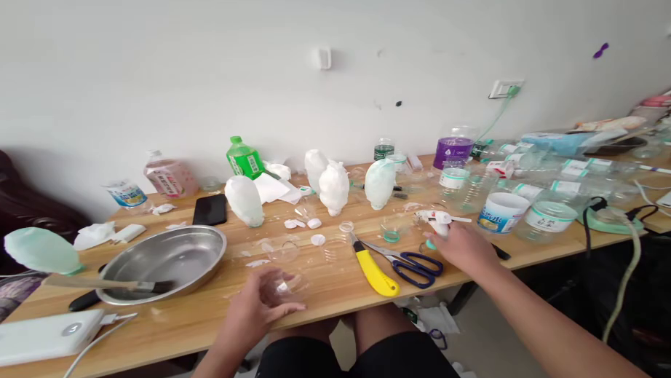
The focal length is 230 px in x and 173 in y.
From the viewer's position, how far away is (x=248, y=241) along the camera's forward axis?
1.702 ft

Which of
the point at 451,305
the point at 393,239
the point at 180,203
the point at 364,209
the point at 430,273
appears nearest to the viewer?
the point at 430,273

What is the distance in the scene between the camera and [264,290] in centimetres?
36.7

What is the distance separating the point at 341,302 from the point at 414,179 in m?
0.484

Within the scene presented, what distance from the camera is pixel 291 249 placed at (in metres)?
0.473

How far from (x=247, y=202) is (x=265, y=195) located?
17.2cm

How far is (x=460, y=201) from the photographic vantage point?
1.895 ft

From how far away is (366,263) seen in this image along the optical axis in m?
0.431

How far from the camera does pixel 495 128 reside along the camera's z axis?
0.880m

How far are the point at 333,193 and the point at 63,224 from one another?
0.832 meters

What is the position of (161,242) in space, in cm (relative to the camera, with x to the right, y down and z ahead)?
(-34.9, 14.1, 46.1)

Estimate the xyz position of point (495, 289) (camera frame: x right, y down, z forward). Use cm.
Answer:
(21.1, 17.5, 31.4)

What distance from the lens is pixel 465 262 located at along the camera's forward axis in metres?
0.353

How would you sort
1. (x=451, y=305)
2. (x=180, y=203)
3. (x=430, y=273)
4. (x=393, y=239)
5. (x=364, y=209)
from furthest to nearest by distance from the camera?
(x=451, y=305) > (x=180, y=203) > (x=364, y=209) > (x=393, y=239) > (x=430, y=273)

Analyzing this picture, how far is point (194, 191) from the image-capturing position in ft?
2.314

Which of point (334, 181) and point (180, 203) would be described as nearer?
point (334, 181)

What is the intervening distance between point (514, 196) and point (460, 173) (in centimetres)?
16.0

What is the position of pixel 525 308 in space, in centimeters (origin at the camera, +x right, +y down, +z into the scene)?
(22.8, 19.1, 28.9)

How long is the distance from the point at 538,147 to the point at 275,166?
3.012 ft

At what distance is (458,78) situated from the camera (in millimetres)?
751

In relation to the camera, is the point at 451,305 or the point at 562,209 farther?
the point at 451,305

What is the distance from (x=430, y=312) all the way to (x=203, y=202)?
1.074 metres

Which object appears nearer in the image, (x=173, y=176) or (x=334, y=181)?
(x=334, y=181)
